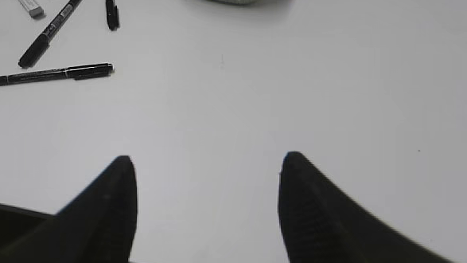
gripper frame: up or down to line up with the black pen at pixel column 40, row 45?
Move down.

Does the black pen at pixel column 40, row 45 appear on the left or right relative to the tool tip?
Left, that's it.

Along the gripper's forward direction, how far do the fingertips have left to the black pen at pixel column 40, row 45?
Looks like 0.347 m.

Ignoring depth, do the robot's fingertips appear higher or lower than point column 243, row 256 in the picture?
The robot's fingertips are higher in the picture.

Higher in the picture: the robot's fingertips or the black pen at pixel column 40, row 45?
The black pen at pixel column 40, row 45 is higher in the picture.

